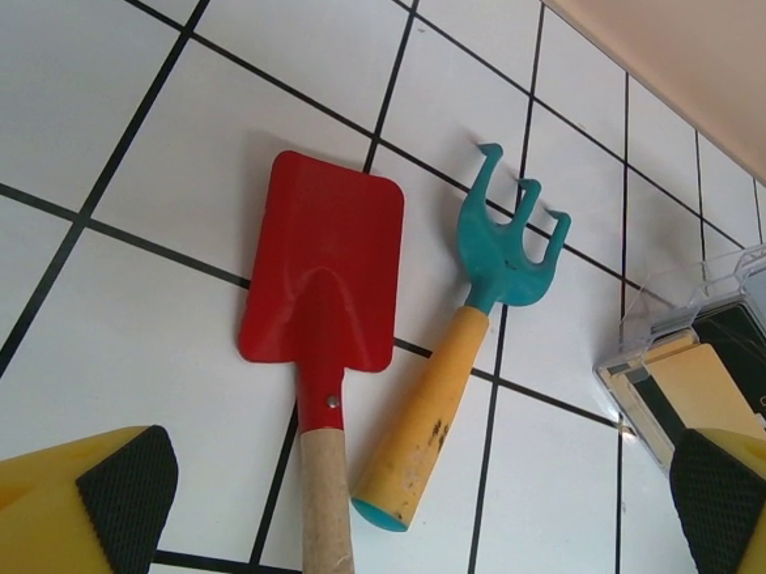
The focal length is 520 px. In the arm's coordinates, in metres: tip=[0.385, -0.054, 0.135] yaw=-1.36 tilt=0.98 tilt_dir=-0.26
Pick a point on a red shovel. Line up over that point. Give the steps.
Red shovel: pixel (323, 260)
Spot straight below the gripper: (233, 457)
Offset right in the image ~ 0.024 m
Offset up in the image ~ 0.078 m
Image right, in the arm's axes = (cos(yaw), sin(yaw)) = (cos(-1.36), sin(-1.36)) = (0.209, -0.978)
Image up, in the arm's axes = (-sin(yaw), cos(yaw)) = (0.978, 0.209)
Move = offset right * image right + offset up * image up = 0.024 * (0.209, -0.978) + 0.078 * (0.978, 0.209) = (0.081, -0.007) m
Goal = tip + move = (0.385, -0.054) + (0.081, -0.007) = (0.466, -0.061) m
Distance to move = sqrt(0.081**2 + (-0.007)**2) = 0.081 m
Already lined up (within 0.02 m)? 0.081 >= 0.02, so no
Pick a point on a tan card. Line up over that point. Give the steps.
Tan card: pixel (699, 391)
Spot straight below the gripper: (233, 457)
Offset right in the image ~ 0.244 m
Offset up in the image ~ 0.036 m
Image right, in the arm's axes = (cos(yaw), sin(yaw)) = (cos(-1.36), sin(-1.36)) = (0.209, -0.978)
Image up, in the arm's axes = (-sin(yaw), cos(yaw)) = (0.978, 0.209)
Move = offset right * image right + offset up * image up = 0.244 * (0.209, -0.978) + 0.036 * (0.978, 0.209) = (0.086, -0.231) m
Goal = tip + move = (0.385, -0.054) + (0.086, -0.231) = (0.471, -0.285) m
Distance to move = sqrt(0.086**2 + (-0.231)**2) = 0.246 m
Already lined up (within 0.02 m)? 0.246 >= 0.02, so no
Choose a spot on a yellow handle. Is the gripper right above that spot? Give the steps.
Yellow handle: pixel (438, 404)
Spot straight below the gripper: (233, 457)
Offset right in the image ~ 0.076 m
Offset up in the image ~ 0.022 m
Image right, in the arm's axes = (cos(yaw), sin(yaw)) = (cos(-1.36), sin(-1.36)) = (0.209, -0.978)
Image up, in the arm's axes = (-sin(yaw), cos(yaw)) = (0.978, 0.209)
Move = offset right * image right + offset up * image up = 0.076 * (0.209, -0.978) + 0.022 * (0.978, 0.209) = (0.037, -0.070) m
Goal = tip + move = (0.385, -0.054) + (0.037, -0.070) = (0.422, -0.124) m
Distance to move = sqrt(0.037**2 + (-0.070)**2) = 0.079 m
Lined up (within 0.02 m)? 0.079 >= 0.02, so no
